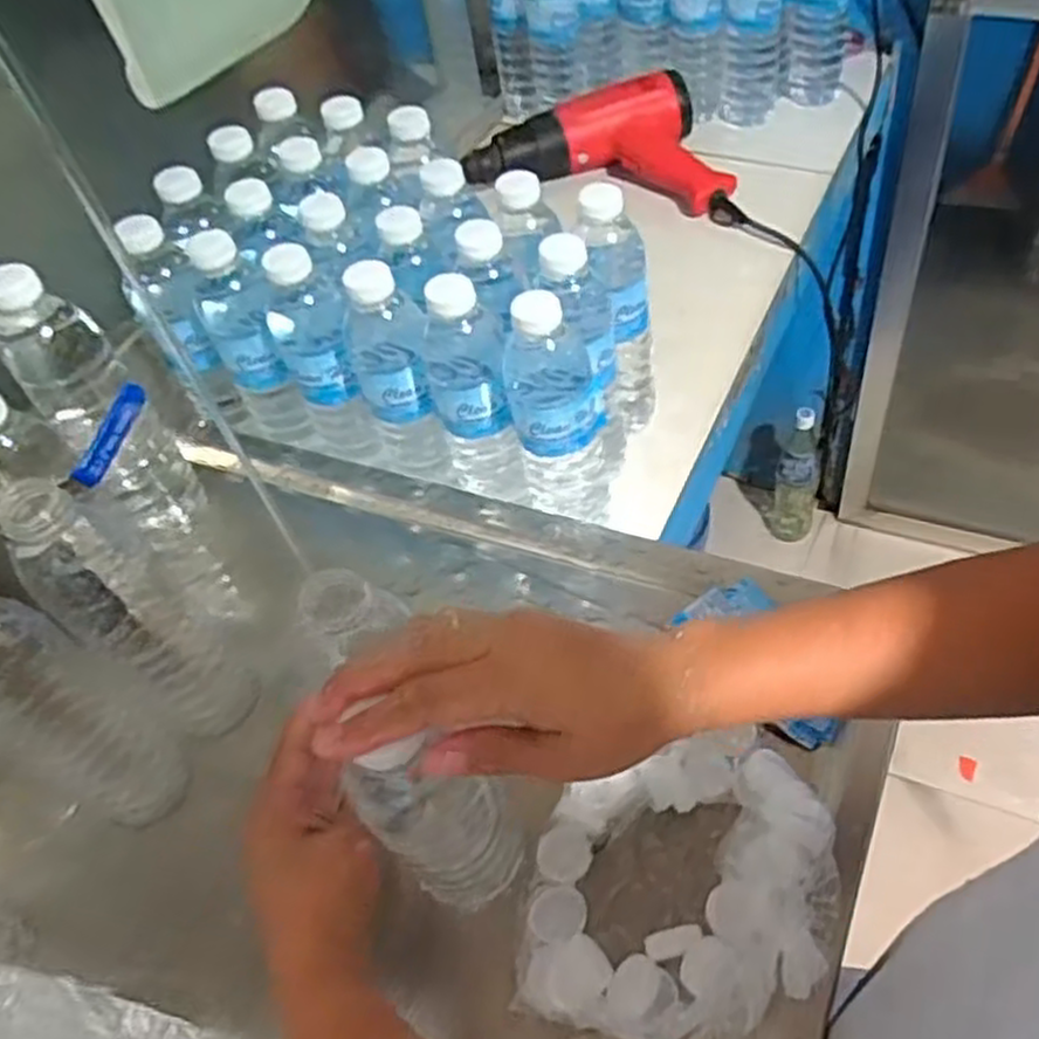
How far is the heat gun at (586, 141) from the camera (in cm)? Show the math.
Opposite edges: (464, 172), (745, 214)
Actual span: about 31.6 cm
Apparent span = sqrt((745 - 464)^2 + (214 - 172)^2) = 284 px
Focal length: about 890 px
Depth = focal length * actual span / apparent span = 890 * 31.6 / 284 = 99.0 cm
